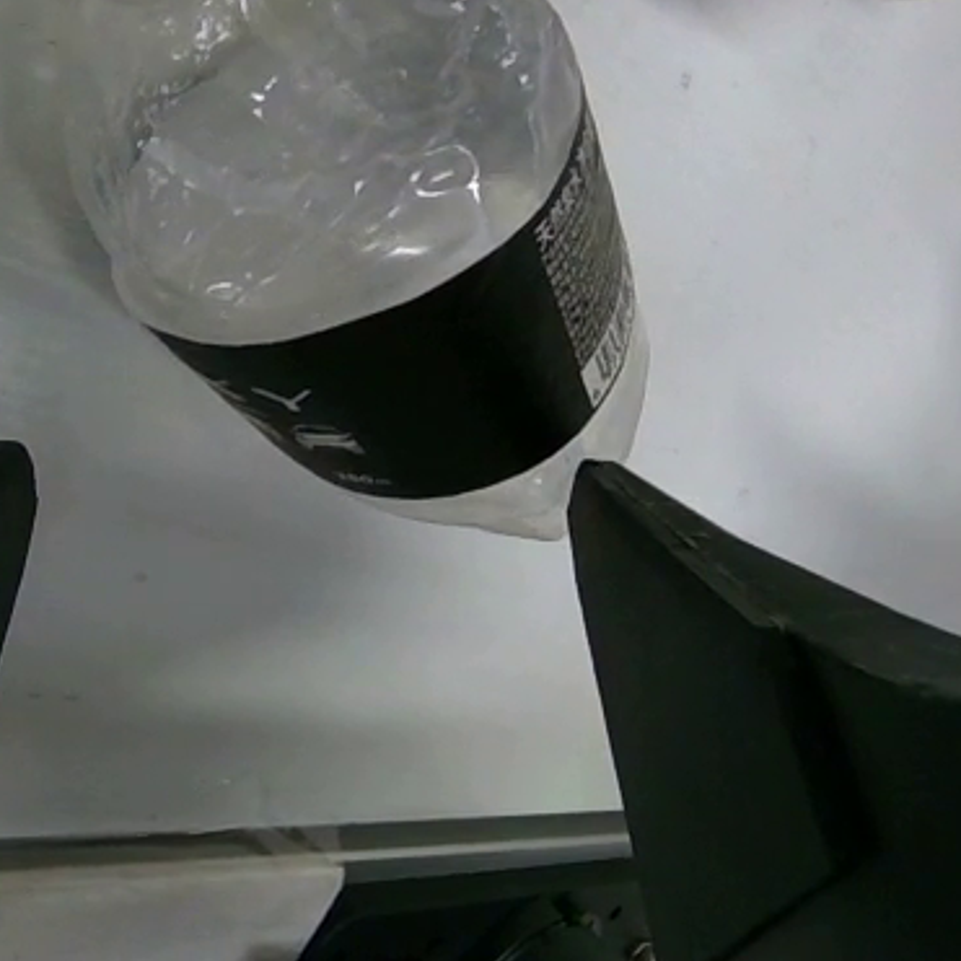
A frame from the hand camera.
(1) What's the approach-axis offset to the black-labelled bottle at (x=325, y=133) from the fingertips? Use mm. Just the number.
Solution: 7
